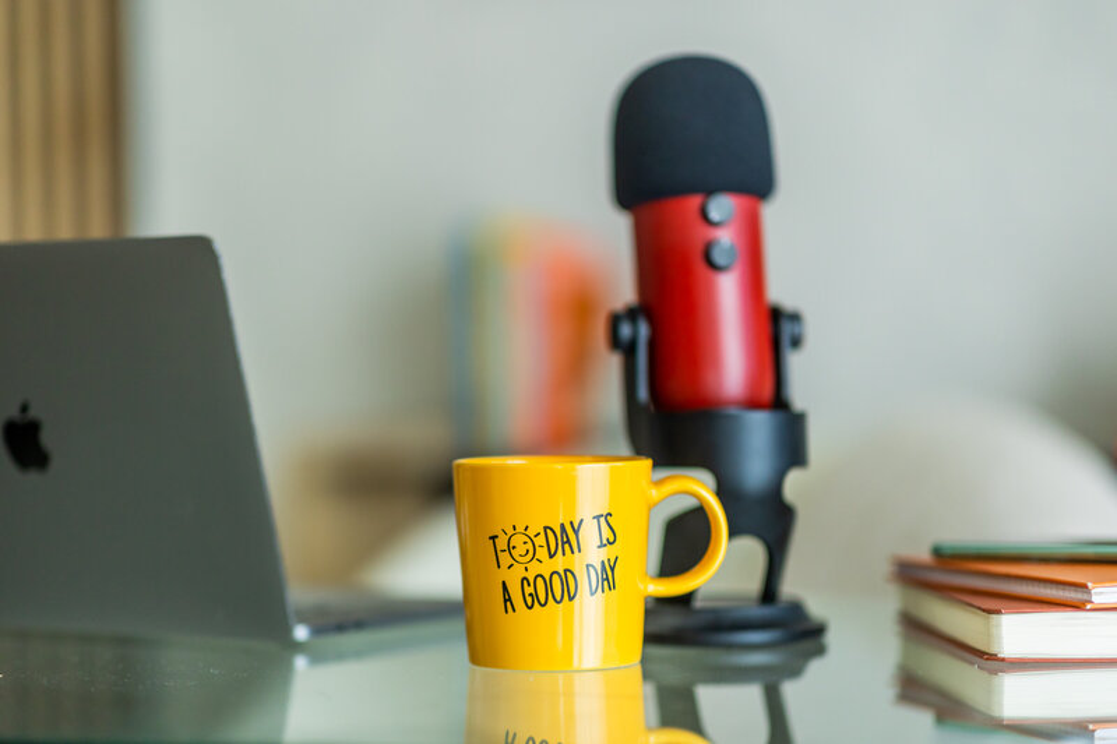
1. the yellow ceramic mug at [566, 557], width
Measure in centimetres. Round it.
Around 12 cm
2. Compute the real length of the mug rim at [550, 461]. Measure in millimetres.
Around 89 mm
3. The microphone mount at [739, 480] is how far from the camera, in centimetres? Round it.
Around 91 cm
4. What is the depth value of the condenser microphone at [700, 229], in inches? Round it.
Around 37 in
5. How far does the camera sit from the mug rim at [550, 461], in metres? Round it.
Around 0.85 m
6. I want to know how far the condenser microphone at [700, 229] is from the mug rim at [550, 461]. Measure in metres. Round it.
Around 0.16 m
